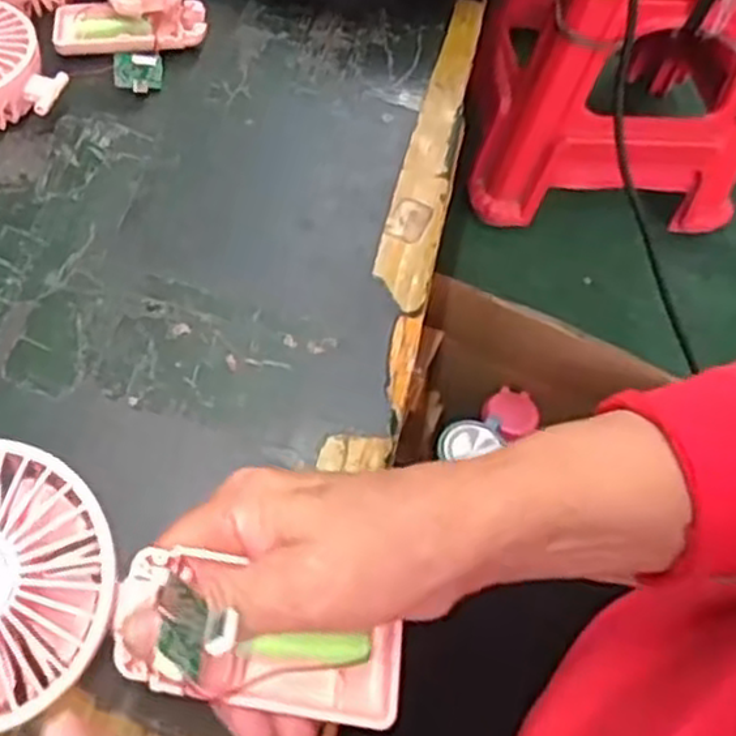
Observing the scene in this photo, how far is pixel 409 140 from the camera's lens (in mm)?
508

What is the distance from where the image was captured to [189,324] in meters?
0.427

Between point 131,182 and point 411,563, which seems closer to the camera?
point 411,563

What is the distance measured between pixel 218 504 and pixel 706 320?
3.933 feet

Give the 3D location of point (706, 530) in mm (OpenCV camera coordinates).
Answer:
(115, 54, 345)

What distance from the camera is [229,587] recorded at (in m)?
0.298

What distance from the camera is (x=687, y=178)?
1.329 m

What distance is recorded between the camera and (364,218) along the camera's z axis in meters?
0.474

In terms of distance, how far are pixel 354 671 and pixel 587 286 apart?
1127 millimetres

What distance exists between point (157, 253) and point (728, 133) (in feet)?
3.473

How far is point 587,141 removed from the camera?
1248 mm

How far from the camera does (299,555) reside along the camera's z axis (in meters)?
0.298

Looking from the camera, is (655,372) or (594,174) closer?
(655,372)

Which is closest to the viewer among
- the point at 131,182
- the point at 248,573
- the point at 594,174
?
the point at 248,573

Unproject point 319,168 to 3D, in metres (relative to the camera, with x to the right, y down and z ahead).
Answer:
(-0.028, -0.113, 0.486)

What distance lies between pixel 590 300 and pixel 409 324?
0.980 m

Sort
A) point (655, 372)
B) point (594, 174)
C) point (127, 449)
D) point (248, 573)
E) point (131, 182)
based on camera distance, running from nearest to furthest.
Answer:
point (248, 573), point (127, 449), point (131, 182), point (655, 372), point (594, 174)

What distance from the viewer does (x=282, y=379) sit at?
0.420 m

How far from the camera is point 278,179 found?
47.7cm

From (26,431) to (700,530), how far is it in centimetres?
27.2

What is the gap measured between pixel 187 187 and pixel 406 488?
23.4 cm

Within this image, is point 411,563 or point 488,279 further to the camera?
point 488,279

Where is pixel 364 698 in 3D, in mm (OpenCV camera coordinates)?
(-4, 108, 317)
